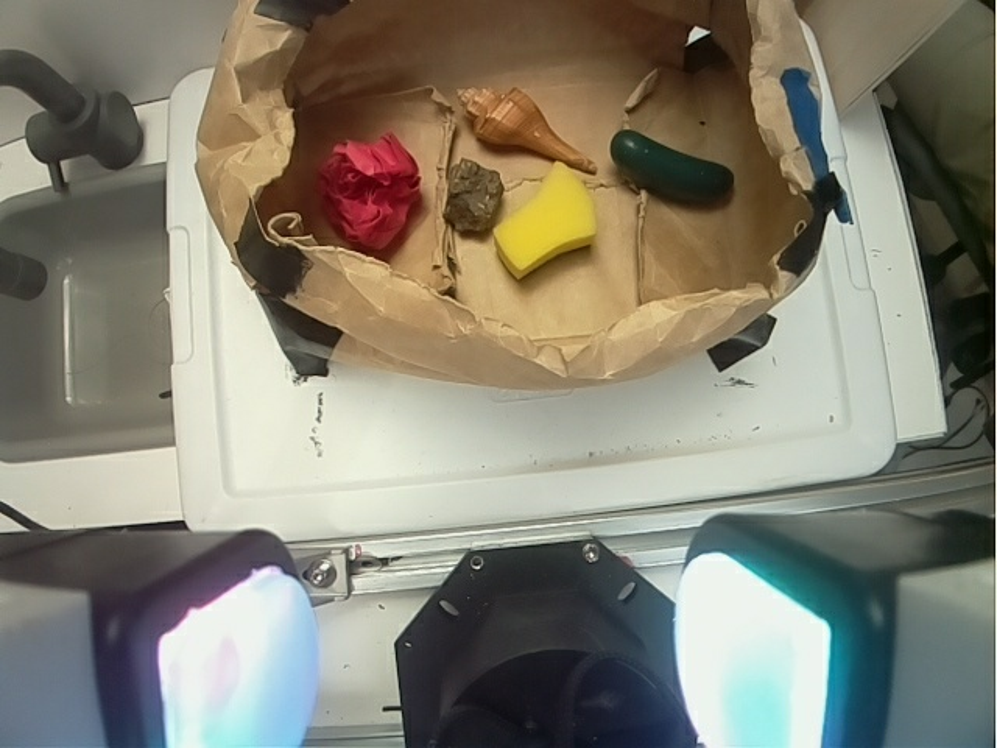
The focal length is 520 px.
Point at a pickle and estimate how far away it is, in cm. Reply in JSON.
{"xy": [669, 169], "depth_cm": 26.8}
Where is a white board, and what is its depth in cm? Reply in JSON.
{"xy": [514, 452], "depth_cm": 28.0}
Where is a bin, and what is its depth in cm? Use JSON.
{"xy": [466, 334], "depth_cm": 16.0}
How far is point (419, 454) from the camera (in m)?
0.283
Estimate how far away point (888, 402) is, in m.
0.271
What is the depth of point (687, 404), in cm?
27.8
